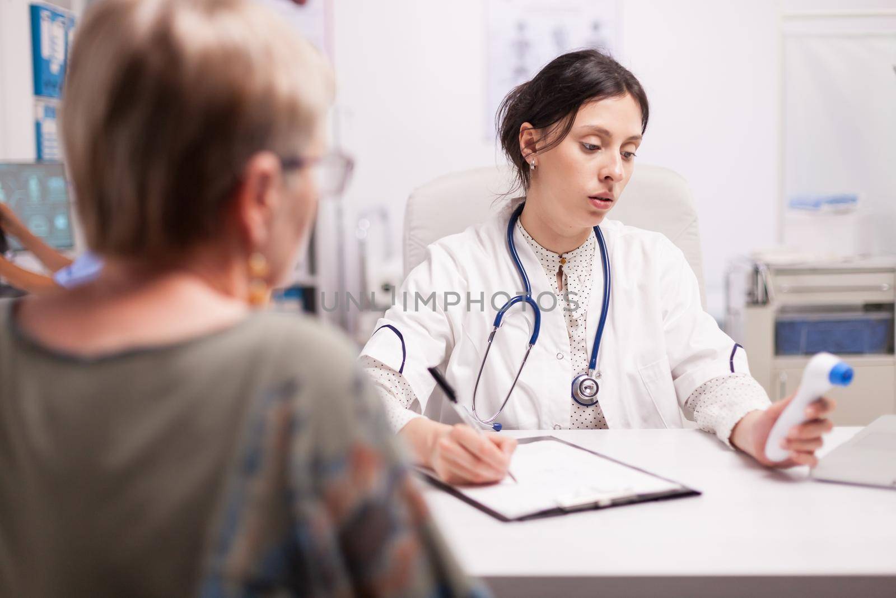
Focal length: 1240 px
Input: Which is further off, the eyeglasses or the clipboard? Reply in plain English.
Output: Measured from the camera, the farther of the eyeglasses and the clipboard is the clipboard.
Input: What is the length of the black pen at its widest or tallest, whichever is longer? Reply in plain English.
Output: At its longest, the black pen measures roughly 0.16 m.
